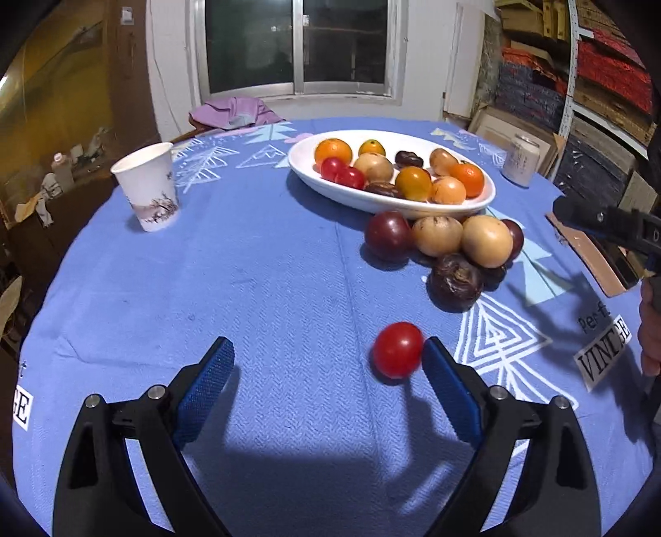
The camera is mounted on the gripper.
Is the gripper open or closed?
Open
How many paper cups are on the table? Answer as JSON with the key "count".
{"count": 1}
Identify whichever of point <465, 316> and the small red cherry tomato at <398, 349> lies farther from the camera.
Point <465, 316> is further away.
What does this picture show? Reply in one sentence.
A gripper with two dark jaws reaches over a table with a blue patterned cloth, where small tomatoes and other round produce sit on and beside a white oval plate, with a paper cup and a can nearby.
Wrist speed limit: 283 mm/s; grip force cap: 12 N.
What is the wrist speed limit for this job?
283 mm/s
